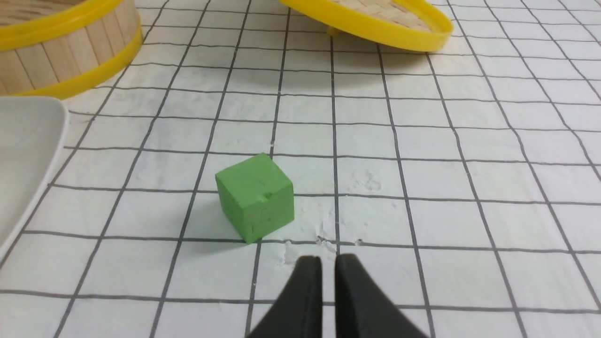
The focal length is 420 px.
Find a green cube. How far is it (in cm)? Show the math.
Pixel: (255, 190)
Edges: (239, 163), (275, 229)
Apparent size = √((275 - 239)² + (229 - 163)²) = 75 px
Physical size ≈ 4.6 cm
Depth = focal length × physical size / apparent size = 420 × 4.6 / 75 = 25.8 cm
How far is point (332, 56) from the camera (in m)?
0.43
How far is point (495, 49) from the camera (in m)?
0.45
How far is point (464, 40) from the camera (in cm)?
46.3
